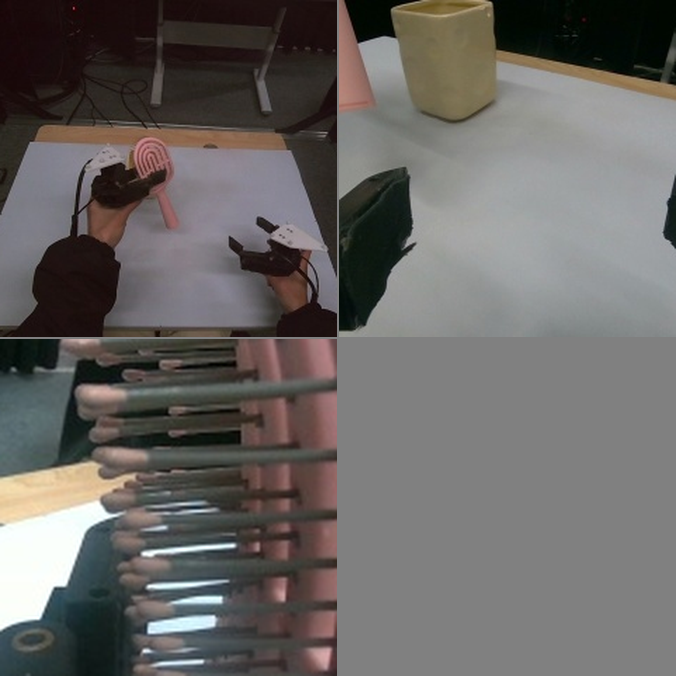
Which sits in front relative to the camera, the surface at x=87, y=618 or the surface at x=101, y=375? surface at x=87, y=618
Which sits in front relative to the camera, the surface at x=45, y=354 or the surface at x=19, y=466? surface at x=19, y=466
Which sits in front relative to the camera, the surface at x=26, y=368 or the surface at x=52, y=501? surface at x=52, y=501
